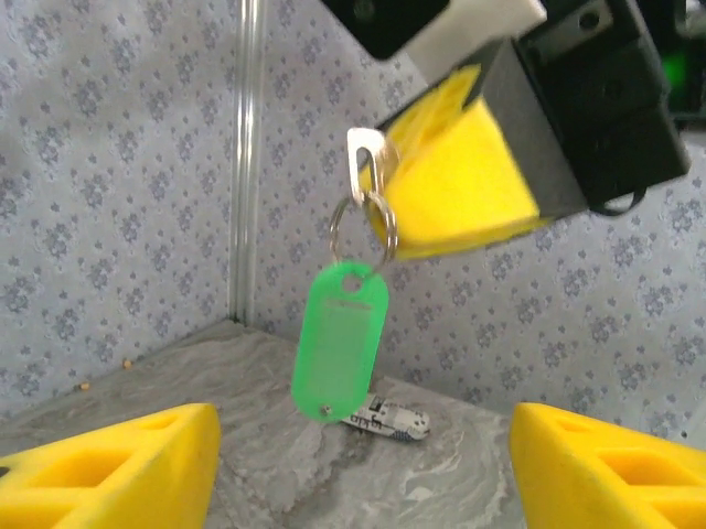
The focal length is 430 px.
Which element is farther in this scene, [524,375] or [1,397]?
[524,375]

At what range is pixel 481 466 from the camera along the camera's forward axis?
58.9 centimetres

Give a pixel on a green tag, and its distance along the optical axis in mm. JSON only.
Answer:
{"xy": [340, 342], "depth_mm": 119}

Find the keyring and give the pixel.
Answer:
(355, 226)

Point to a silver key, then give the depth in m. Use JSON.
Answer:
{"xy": [367, 157], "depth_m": 0.121}

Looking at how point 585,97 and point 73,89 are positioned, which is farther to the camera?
point 73,89

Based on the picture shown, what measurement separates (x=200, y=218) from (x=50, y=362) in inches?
13.66

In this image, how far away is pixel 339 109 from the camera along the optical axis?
31.40 inches

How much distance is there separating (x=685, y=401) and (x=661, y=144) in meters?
0.70

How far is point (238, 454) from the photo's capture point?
561mm

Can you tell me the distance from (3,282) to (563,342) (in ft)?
2.69

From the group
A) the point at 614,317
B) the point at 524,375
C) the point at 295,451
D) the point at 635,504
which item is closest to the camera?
the point at 635,504

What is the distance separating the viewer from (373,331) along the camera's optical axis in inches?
4.71

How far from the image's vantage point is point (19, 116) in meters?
0.53

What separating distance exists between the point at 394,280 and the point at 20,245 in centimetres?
57.9

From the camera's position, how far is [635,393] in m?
0.68

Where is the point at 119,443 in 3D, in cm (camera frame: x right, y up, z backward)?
(-4.0, -3.0, -7.2)

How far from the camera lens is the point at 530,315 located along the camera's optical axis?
2.393ft

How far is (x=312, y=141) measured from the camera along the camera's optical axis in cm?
83.6

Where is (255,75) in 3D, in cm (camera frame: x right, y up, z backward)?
(-20.2, 37.3, -84.5)
